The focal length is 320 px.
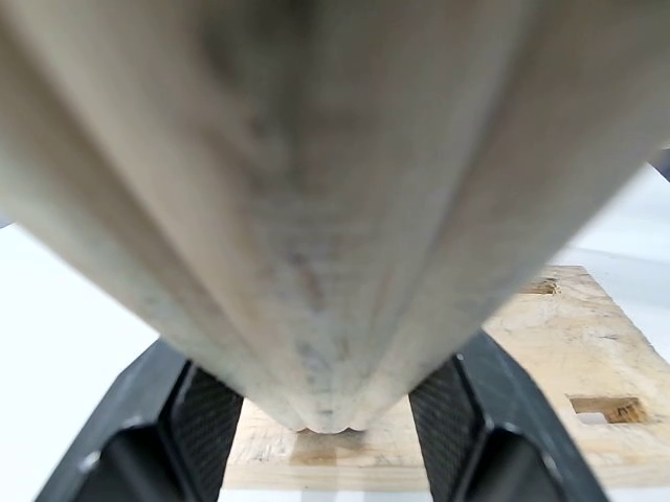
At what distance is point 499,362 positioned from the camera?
6.0 centimetres

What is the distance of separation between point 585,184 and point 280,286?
0.037 metres

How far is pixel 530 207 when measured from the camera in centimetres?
3.5

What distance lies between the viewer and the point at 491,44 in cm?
2.5

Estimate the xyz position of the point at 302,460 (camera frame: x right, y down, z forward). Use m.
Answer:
(-0.010, 0.058, 0.095)

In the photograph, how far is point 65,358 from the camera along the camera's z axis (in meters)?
0.191

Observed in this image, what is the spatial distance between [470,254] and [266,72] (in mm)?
30

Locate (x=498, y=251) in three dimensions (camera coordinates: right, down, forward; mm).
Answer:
(21, -2, 40)

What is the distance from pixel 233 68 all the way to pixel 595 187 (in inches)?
1.49

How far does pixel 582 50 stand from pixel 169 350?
0.244ft

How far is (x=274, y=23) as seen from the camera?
24 millimetres

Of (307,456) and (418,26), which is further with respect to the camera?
(307,456)

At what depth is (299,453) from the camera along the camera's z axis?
96 millimetres

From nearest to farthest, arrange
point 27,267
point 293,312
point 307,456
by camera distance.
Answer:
point 293,312
point 307,456
point 27,267

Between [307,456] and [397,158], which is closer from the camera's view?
[397,158]

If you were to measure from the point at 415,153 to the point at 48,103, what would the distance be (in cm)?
3.3

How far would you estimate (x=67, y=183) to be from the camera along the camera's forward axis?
32mm

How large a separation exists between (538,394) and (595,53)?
52 mm

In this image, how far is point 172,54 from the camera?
25 mm

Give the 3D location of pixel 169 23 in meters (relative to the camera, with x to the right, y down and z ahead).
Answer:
(-0.012, -0.018, 0.024)

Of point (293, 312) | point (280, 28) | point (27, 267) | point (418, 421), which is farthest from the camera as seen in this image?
point (27, 267)

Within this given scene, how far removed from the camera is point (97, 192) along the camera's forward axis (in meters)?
0.033
